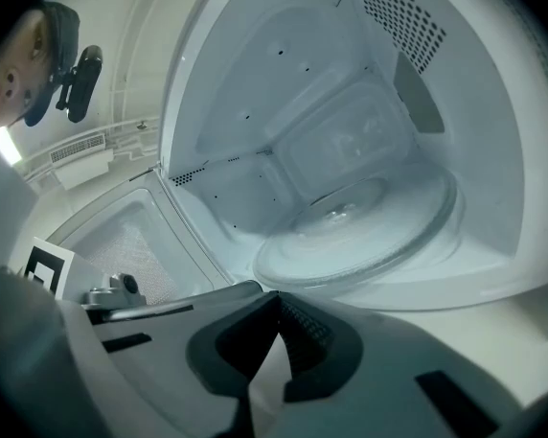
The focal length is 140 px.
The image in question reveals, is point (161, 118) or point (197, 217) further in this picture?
point (197, 217)

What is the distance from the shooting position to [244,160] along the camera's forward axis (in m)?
0.305

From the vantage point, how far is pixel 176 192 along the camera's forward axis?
0.643 ft

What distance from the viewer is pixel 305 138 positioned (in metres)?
0.308

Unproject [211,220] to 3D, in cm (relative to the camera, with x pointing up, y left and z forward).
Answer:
(-0.3, 10.1, 22.3)

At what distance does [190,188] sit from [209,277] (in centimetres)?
14.2

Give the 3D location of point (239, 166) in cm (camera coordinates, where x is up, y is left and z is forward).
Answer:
(11.3, 7.3, 29.8)

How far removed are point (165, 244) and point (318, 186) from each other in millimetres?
332

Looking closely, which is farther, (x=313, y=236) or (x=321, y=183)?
(x=321, y=183)

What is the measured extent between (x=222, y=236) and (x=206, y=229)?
2.9 cm

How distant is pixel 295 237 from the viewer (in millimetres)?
206

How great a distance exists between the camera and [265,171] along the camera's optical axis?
1.152 feet

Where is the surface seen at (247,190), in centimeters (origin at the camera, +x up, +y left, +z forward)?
(6.4, 5.8, 31.5)

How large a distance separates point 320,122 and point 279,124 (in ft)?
0.288

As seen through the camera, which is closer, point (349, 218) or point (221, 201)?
point (349, 218)

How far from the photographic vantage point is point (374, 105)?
188 mm

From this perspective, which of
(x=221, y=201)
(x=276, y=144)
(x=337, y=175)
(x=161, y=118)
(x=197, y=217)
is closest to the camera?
(x=161, y=118)

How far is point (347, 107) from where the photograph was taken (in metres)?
0.221

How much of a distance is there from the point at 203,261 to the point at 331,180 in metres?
0.305

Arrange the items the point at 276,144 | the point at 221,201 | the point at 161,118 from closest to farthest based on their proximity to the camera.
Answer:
the point at 161,118
the point at 221,201
the point at 276,144

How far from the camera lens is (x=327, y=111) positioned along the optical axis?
0.248 meters

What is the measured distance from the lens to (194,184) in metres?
0.217
